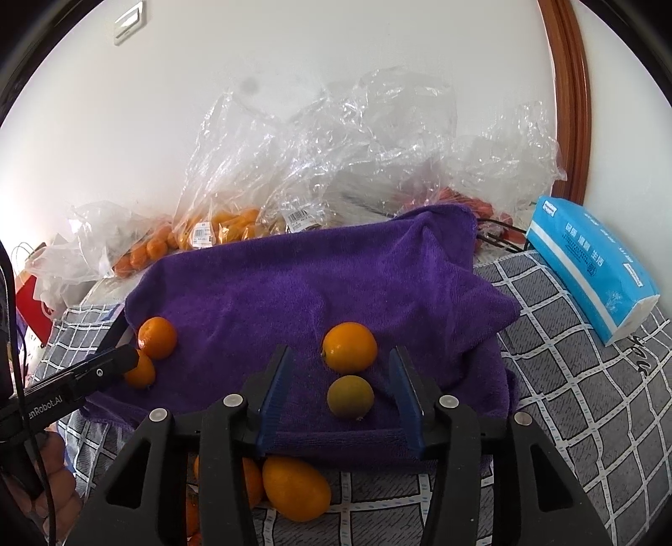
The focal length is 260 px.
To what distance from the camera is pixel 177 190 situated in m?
0.39

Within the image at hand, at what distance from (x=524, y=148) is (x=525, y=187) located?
6.3cm

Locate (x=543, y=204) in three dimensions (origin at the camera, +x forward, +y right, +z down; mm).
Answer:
(195, 207, -84)

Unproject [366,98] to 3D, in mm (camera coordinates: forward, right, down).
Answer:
(155, 19, -140)

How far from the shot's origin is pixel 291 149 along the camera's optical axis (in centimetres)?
29.9

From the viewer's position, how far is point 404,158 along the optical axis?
23.3 centimetres

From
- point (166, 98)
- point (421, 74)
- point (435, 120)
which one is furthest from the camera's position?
point (166, 98)

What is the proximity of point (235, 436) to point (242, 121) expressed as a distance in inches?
13.77

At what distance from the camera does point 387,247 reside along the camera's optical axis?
9.94 inches

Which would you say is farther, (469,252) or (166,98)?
(166,98)

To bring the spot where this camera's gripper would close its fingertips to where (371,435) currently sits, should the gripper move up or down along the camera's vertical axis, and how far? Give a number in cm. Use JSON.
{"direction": "down", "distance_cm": 3.1}

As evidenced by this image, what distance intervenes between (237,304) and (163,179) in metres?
0.35

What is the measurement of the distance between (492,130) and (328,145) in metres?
0.27

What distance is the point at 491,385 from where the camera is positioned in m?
0.11

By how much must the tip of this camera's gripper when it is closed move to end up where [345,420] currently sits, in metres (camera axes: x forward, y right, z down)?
(0.009, 0.001, 0.043)

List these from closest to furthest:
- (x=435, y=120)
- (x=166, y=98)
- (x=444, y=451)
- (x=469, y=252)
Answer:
(x=444, y=451) → (x=435, y=120) → (x=469, y=252) → (x=166, y=98)

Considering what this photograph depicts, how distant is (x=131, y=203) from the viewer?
1.308 feet

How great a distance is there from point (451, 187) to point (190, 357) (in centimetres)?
34.8

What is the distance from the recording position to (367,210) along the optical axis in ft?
0.95

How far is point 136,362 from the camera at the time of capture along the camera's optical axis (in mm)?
144

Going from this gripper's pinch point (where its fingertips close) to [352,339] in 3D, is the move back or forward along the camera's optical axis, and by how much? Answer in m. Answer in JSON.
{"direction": "forward", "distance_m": 0.025}

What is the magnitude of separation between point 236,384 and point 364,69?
0.42 meters

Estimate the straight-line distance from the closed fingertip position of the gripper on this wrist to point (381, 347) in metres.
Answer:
0.05

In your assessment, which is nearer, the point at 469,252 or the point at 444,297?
the point at 444,297

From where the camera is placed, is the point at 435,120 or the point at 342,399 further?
the point at 435,120

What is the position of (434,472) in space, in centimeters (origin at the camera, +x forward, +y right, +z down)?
(10.4, 4.9, 9.8)

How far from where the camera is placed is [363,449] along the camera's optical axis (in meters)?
0.10
